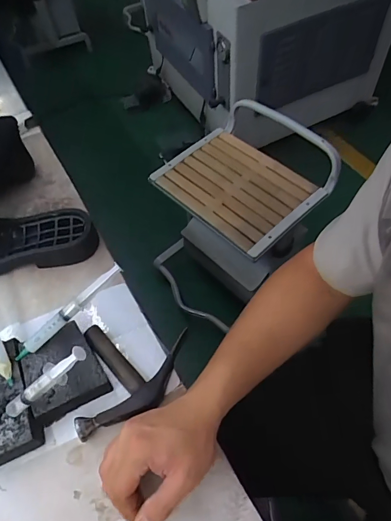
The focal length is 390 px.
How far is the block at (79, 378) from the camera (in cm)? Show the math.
Opposite edges: (31, 409), (103, 369)
Physical size ≈ 10.0 cm
Size in the image = sqrt((103 - 31)^2 + (409 - 369)^2) = 82 px
Distance = focal length * physical size / size in the image = 390 * 10.0 / 82 = 47.6 cm
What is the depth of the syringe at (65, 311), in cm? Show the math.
Opposite edges: (16, 360), (118, 265)
Physical size ≈ 16.9 cm
Size in the image = sqrt((118 - 16)^2 + (360 - 265)^2) = 139 px
Distance = focal length * physical size / size in the image = 390 * 16.9 / 139 = 47.4 cm
